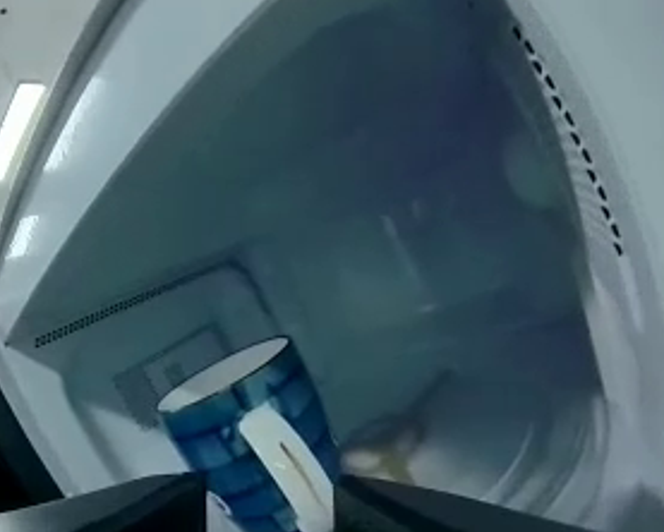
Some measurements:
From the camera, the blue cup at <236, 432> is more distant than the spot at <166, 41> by 6.9 cm.
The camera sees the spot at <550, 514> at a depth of 11.8 cm.
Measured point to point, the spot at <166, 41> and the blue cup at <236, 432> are 13.1 cm apart.
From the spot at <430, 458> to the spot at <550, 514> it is 8.0 cm.
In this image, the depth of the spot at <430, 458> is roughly 19.0 cm.
